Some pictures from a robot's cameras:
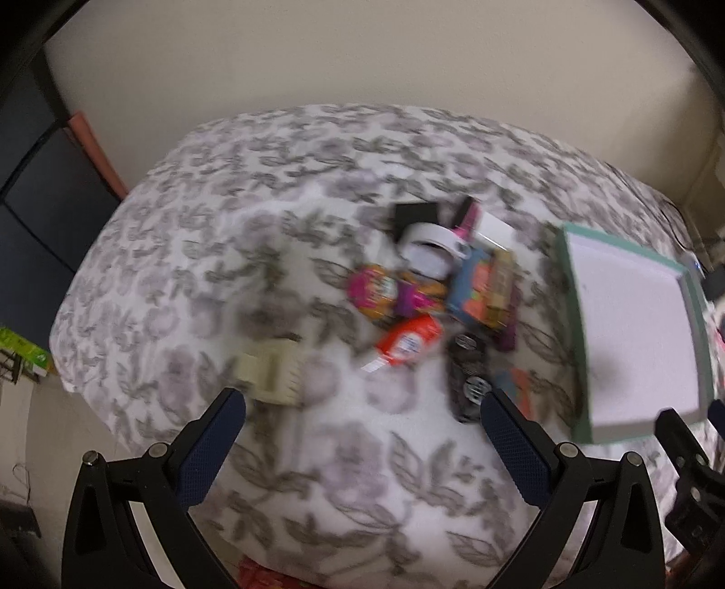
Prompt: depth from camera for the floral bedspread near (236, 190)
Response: approximately 35.9cm

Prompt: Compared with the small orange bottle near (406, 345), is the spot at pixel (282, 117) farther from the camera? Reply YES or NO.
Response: YES

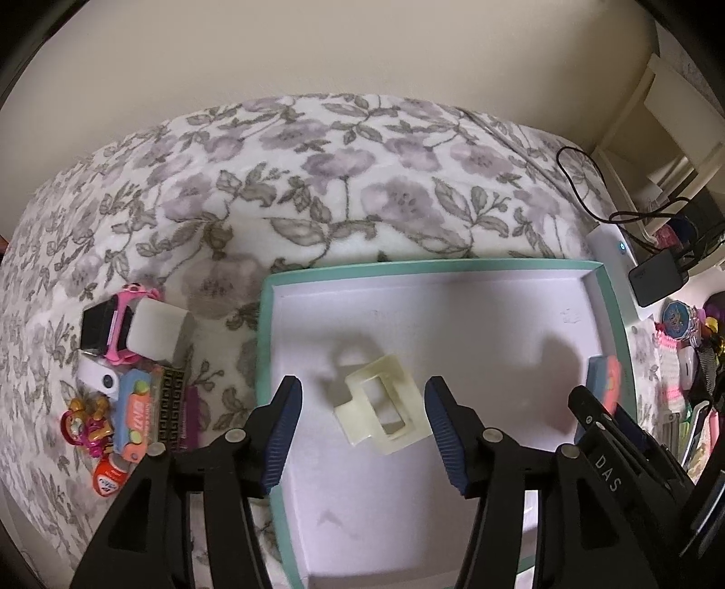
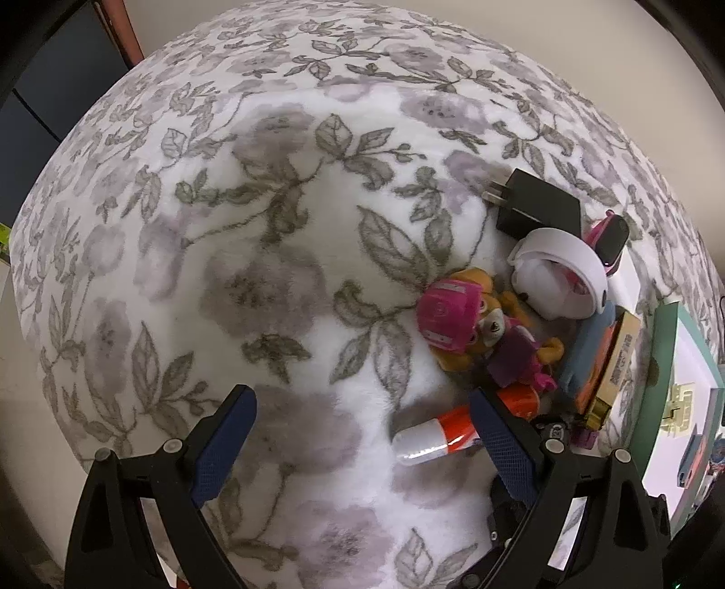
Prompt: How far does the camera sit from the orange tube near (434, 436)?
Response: approximately 11.2cm

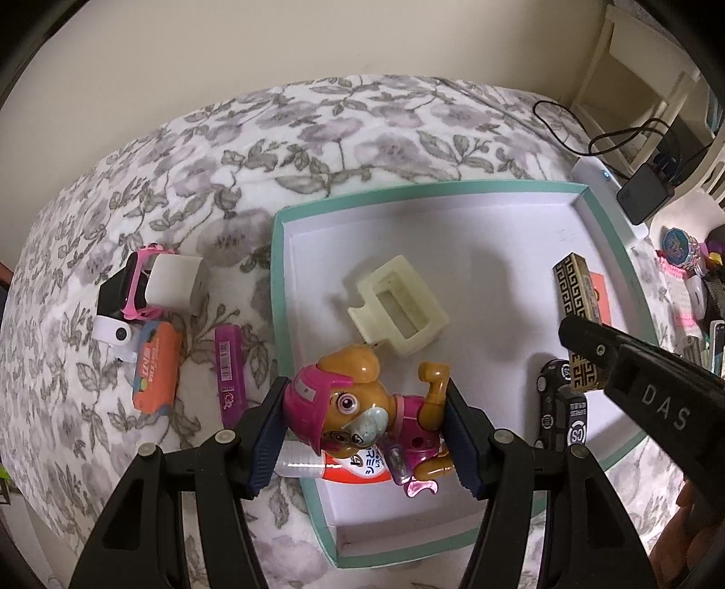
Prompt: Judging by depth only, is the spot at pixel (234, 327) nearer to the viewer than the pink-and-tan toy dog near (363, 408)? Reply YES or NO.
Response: NO

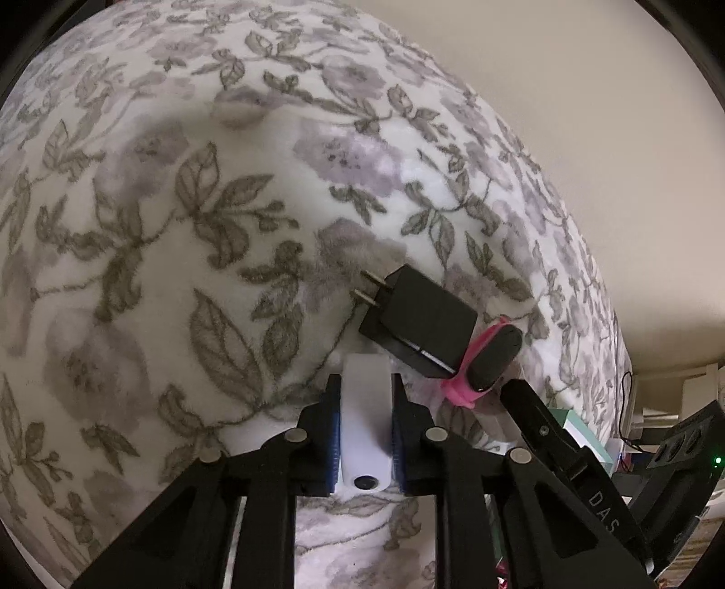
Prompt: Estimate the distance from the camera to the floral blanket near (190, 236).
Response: approximately 11.6cm

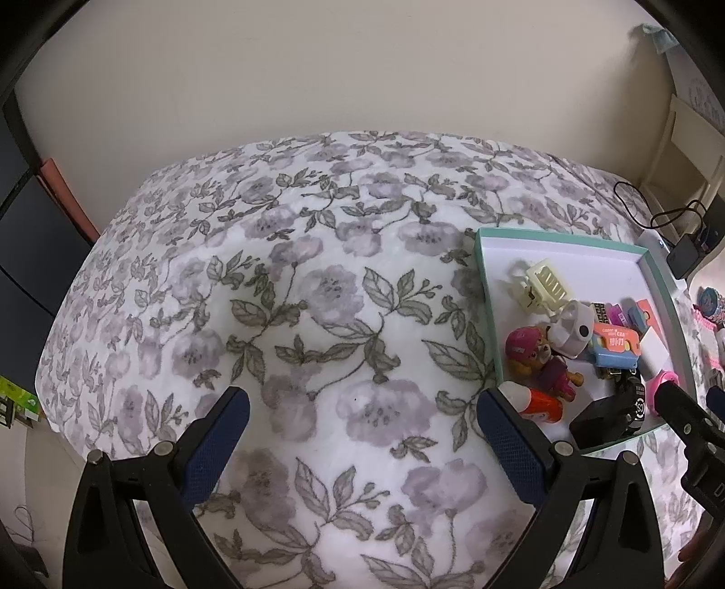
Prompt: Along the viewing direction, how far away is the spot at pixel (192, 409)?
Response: approximately 23.1cm

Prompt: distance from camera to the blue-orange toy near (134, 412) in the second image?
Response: approximately 13.4cm

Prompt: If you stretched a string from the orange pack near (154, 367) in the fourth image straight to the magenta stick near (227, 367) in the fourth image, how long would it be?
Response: approximately 5.7cm

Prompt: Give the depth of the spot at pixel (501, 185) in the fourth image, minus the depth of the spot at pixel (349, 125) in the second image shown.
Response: -7.4cm

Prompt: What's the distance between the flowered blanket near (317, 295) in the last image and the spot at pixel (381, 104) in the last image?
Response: approximately 41.2cm

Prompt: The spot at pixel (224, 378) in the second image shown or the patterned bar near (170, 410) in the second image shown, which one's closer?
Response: the patterned bar near (170, 410) in the second image shown

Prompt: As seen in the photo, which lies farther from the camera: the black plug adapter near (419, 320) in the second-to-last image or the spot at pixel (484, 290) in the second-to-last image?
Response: the spot at pixel (484, 290) in the second-to-last image

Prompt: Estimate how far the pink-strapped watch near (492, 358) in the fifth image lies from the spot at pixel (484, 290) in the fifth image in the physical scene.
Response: approximately 7.8cm

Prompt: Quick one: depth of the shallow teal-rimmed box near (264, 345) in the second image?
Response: approximately 15.5cm

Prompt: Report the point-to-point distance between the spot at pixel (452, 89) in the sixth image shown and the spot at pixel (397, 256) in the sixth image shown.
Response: approximately 37.6cm

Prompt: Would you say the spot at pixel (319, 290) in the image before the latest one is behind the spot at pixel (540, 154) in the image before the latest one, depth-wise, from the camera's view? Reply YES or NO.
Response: NO

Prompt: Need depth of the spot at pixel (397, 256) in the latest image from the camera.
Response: approximately 29.5cm

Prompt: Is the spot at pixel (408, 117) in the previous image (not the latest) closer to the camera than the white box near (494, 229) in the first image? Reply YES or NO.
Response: YES

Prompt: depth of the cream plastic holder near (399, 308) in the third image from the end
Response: approximately 15.3cm

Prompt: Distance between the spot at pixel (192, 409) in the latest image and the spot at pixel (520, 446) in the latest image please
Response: approximately 27.9cm

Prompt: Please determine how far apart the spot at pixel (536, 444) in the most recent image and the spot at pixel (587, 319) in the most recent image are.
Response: approximately 17.2cm

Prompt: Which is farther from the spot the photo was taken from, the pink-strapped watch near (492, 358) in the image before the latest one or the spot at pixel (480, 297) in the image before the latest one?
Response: the spot at pixel (480, 297) in the image before the latest one

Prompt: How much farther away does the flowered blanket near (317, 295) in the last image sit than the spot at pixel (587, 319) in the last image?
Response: approximately 10.9cm

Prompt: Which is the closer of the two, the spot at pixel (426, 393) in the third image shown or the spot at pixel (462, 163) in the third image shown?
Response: the spot at pixel (426, 393) in the third image shown

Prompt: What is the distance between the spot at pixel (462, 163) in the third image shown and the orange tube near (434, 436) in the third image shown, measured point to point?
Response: approximately 16.8cm

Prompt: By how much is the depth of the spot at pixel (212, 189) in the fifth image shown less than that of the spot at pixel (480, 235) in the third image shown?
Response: 2.8cm

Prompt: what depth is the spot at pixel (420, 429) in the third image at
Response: approximately 11.7cm

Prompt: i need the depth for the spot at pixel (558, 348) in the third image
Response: approximately 11.2cm

